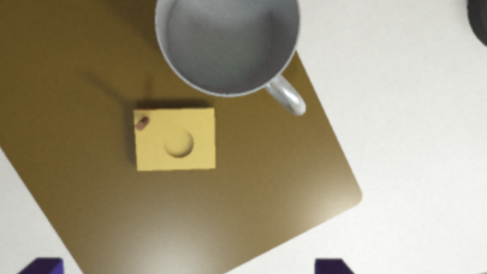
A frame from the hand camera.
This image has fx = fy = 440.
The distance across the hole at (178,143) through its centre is 2.7 centimetres.
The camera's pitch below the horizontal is 80°.
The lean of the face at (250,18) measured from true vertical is 90°.
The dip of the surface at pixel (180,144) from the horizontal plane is 0°.
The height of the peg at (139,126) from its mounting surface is 4.5 centimetres.
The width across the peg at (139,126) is 0.7 centimetres.
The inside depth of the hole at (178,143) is 0.5 centimetres.
